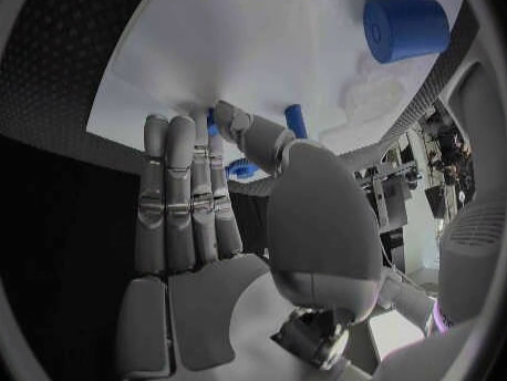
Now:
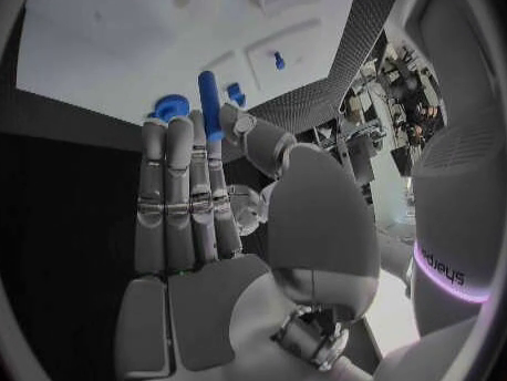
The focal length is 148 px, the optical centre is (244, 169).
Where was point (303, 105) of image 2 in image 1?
[351, 160]
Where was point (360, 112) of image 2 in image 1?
[397, 151]
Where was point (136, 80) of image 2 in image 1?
[225, 145]
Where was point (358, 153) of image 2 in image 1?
[393, 195]
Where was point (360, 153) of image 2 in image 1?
[395, 195]
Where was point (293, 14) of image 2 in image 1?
[368, 111]
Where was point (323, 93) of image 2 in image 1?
[370, 151]
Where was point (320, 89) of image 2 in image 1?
[369, 149]
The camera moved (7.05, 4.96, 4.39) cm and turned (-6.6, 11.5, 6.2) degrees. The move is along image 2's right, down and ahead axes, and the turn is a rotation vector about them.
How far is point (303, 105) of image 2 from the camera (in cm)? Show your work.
Match in image 1: (351, 160)
Lens distortion: too large to triangulate
Depth: about 41.9 cm
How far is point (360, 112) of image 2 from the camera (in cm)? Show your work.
Match in image 1: (397, 151)
Lens distortion: too large to triangulate
Depth: about 118.1 cm
